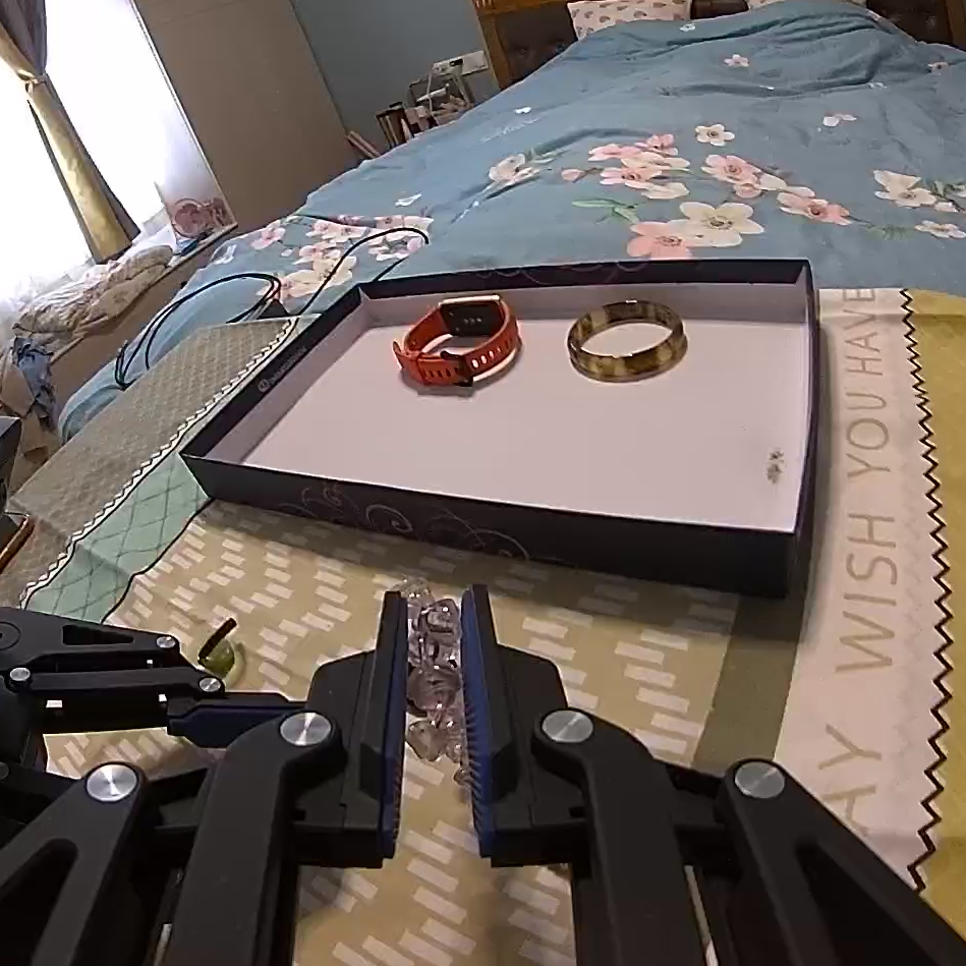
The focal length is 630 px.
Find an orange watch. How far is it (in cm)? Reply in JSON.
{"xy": [485, 319], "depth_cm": 35.8}
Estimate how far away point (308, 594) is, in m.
0.26
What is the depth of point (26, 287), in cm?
211.2
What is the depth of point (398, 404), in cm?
34.3
